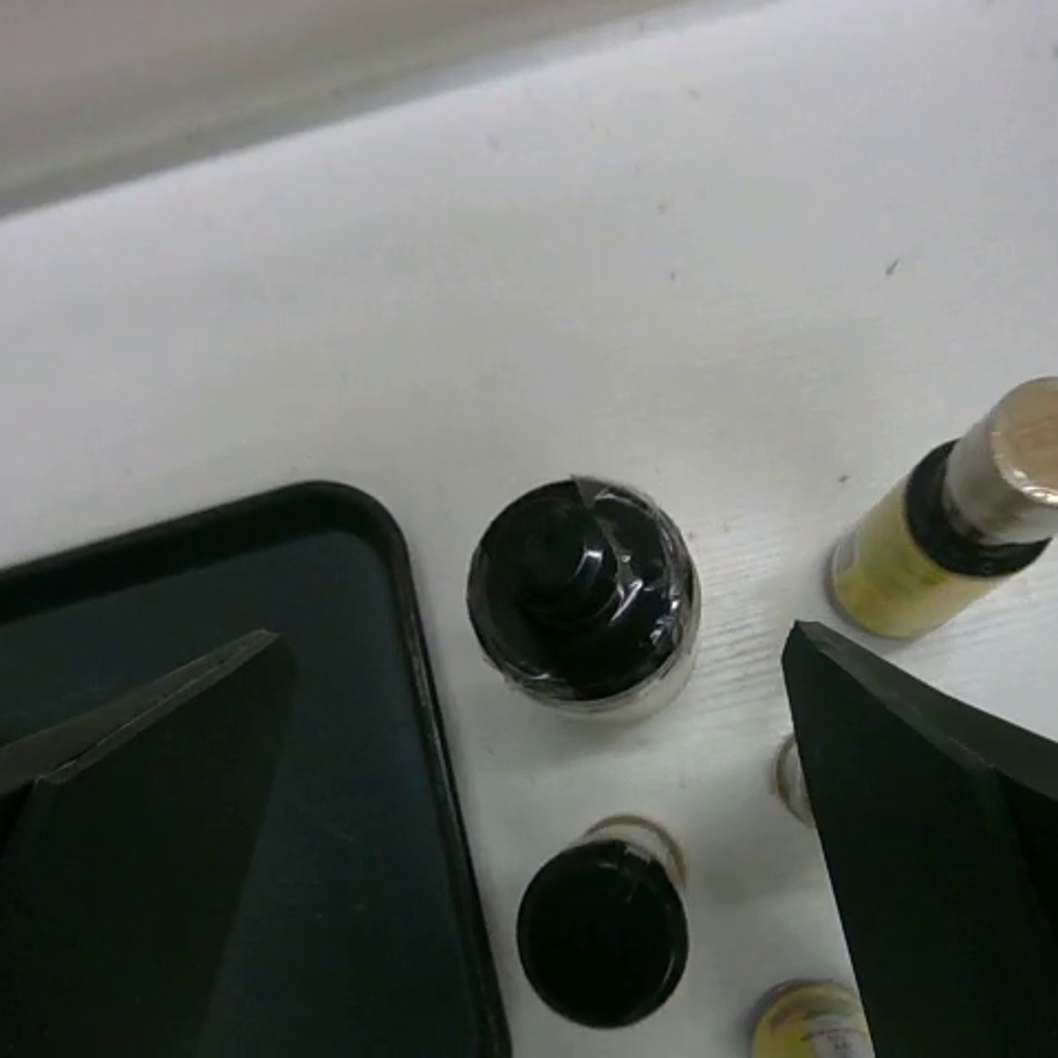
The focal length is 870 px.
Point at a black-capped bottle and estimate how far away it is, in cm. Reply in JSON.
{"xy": [583, 596], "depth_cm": 19.7}
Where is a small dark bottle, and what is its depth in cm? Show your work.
Location: (605, 937)
Endpoints: (519, 922), (686, 922)
Span in the image = 686 - 519 = 167 px
Physical span ≈ 4.0 cm
Distance = focal length * physical span / span in the image = 870 * 4.0 / 167 = 20.8 cm
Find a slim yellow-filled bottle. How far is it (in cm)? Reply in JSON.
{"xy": [968, 519], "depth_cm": 19.5}
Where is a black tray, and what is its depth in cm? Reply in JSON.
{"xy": [76, 618], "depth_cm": 35.5}
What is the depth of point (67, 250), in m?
0.40
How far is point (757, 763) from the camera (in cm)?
30.7
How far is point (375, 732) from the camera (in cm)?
32.7
